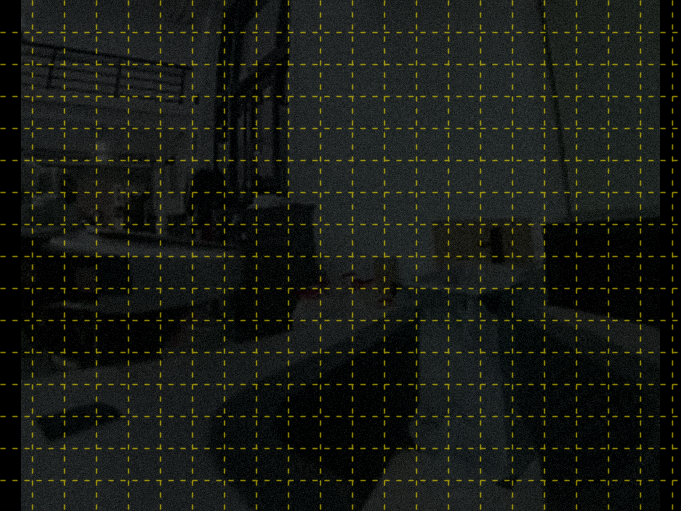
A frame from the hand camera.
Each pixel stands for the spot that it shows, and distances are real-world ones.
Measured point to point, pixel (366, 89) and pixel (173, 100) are 5.24 m apart.
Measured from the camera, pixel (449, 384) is 1.31 m away.
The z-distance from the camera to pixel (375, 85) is 2.07 m.
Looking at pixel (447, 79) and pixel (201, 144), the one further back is pixel (201, 144).
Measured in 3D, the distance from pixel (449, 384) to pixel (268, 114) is 3.59 m.
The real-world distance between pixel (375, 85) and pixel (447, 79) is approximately 0.60 m.
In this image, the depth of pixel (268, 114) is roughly 3.97 m.
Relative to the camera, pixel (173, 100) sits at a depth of 6.00 m.
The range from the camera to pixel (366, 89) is 2.14 m.
